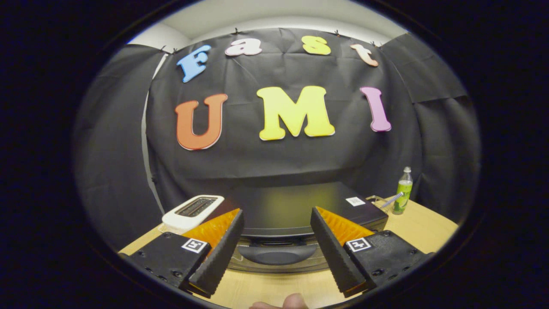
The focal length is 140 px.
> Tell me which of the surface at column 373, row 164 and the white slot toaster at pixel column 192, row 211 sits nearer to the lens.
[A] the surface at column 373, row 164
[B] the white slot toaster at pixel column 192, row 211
B
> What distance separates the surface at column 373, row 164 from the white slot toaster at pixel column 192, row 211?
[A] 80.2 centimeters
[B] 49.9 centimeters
A
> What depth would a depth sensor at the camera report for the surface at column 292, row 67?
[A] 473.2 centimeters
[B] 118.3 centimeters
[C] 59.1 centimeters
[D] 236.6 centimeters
C
